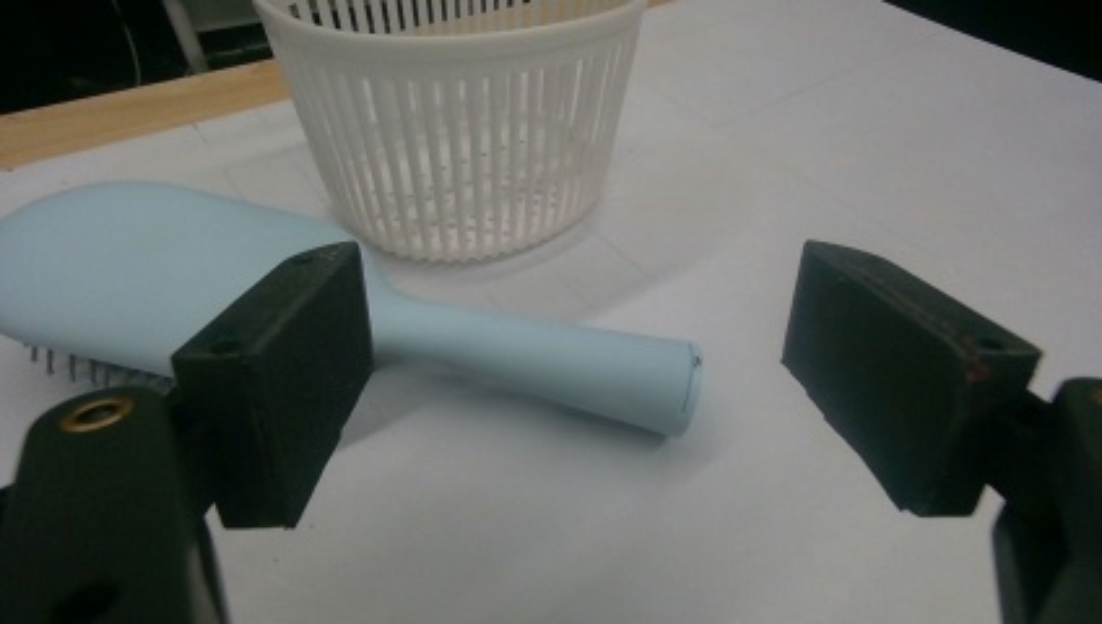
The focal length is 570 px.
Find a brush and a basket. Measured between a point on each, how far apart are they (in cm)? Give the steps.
Brush: pixel (131, 256), depth ≈ 16.9 cm
Basket: pixel (456, 94), depth ≈ 17.5 cm
Difference in the image plane ≈ 11.0 cm
Depth difference = 17.5 − 16.9 = 0.6 cm
Straight-line distance = √(difference in the image plane² + depth difference²) = √(11.0² + 0.6²) = 11.0 cm
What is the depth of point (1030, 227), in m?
0.285
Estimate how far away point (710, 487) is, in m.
0.178
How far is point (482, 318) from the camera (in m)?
0.180
